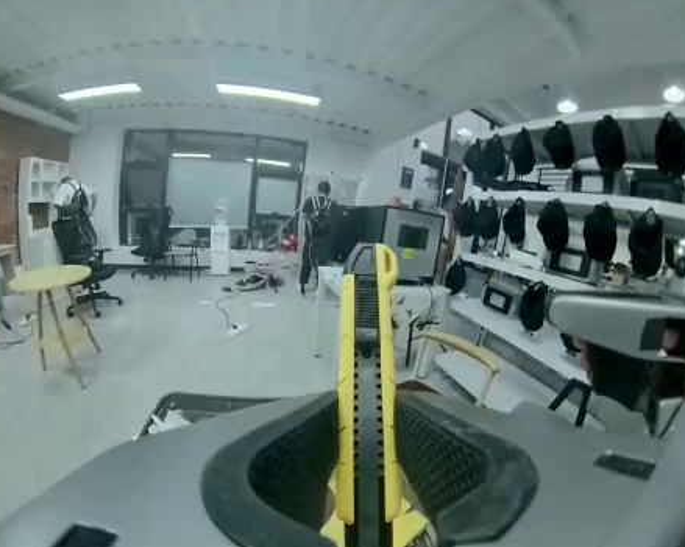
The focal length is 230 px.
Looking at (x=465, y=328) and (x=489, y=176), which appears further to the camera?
(x=465, y=328)

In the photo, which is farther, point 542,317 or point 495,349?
point 495,349

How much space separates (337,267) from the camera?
184.0 cm

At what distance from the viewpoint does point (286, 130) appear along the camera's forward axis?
3824mm

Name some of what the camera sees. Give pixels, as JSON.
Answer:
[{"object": "knife", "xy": [362, 329]}]

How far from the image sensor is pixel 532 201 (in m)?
1.021

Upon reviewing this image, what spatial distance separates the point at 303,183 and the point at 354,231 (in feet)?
9.936

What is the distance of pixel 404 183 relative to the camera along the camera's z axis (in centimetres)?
470.2

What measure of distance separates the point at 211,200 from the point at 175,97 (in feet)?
6.030

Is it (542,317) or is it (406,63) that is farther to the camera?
(406,63)

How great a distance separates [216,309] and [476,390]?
2661 millimetres

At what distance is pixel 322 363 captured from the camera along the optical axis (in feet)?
5.877

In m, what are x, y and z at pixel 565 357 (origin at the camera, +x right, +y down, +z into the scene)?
(1.153, 0.436, 0.881)

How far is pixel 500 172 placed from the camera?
1.225m

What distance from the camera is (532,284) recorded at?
39.27 inches

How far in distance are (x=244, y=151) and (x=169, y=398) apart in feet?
14.294

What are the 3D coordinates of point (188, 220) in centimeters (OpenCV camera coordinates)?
(-274.8, -94.8, 378.0)

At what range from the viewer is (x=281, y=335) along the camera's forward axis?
2152 millimetres
